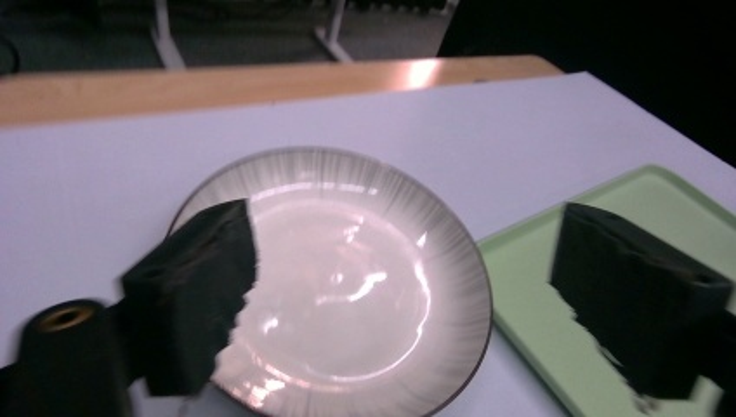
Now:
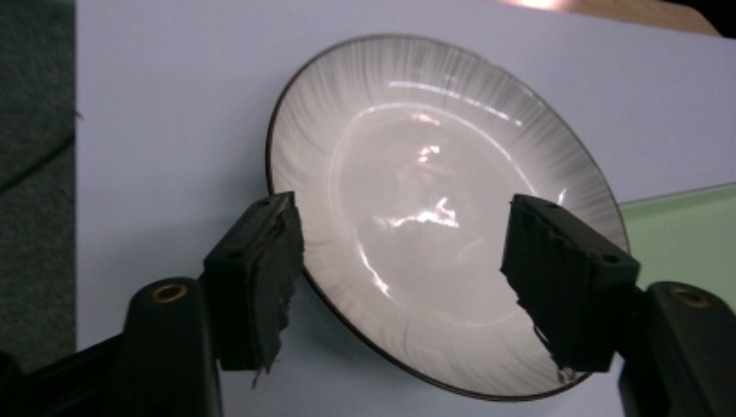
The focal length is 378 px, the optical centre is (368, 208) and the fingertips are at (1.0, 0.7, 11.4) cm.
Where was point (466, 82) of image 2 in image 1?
[335, 174]
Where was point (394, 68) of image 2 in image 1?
[272, 179]
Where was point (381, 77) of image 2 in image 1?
[261, 188]
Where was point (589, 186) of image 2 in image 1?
[450, 232]
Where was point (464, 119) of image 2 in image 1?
[342, 202]
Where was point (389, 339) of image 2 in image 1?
[292, 414]
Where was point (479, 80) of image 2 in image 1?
[346, 170]
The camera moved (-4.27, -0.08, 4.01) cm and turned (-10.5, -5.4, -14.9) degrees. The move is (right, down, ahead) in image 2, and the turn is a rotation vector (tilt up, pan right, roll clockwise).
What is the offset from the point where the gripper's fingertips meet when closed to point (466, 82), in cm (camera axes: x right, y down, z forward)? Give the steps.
Match in image 1: (335, 174)
Lens distortion: small
Without the rotation = (335, 174) rotated by (10.5, 5.4, 14.9) degrees = (389, 100)
Disparity in x = 389 − 466 = -77 px
Pixels from centre = 389 − 368 = 21 px
Depth = (focal length × move right − pixels from centre × move ahead) ÷ disparity = (378 × (-4.27) − 21 × 4.01) ÷ (-77) = (-1614.06 − 84.21) ÷ (-77) = -1698.27 ÷ (-77) = 22.1 cm
Right of the camera = (x − centre x) × depth ÷ focal length = (466 − 368) × 22.1 ÷ 378 = 5.7 cm
Down from the camera = (y − centre y) × depth ÷ focal length = (82 − 208) × 22.1 ÷ 378 = -7.4 cm
From the fingertips = (right, down, depth) − fingertips = (5.7, -7.4, 22.1) − (1.0, 0.7, 11.4) = (4.7, -8.1, 10.7) cm
Is that point where the fingertips would close? no
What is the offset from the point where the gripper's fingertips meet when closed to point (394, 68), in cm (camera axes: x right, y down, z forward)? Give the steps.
Match in image 1: (272, 179)
Lens distortion: small
Without the rotation = (272, 179) rotated by (10.5, 5.4, 14.9) degrees = (326, 90)
Disparity in x = 326 − 394 = -68 px
Pixels from centre = 326 − 368 = -42 px
Depth = (focal length × move right − pixels from centre × move ahead) ÷ disparity = (378 × (-4.27) − (-42) × 4.01) ÷ (-68) = (-1614.06 − (-168.42)) ÷ (-68) = -1445.64 ÷ (-68) = 21.3 cm
Right of the camera = (x − centre x) × depth ÷ focal length = (394 − 368) × 21.3 ÷ 378 = 1.5 cm
Down from the camera = (y − centre y) × depth ÷ focal length = (68 − 208) × 21.3 ÷ 378 = -7.9 cm
From the fingertips = (right, down, depth) − fingertips = (1.5, -7.9, 21.3) − (1.0, 0.7, 11.4) = (0.5, -8.6, 9.9) cm
Is that point where the fingertips would close? no
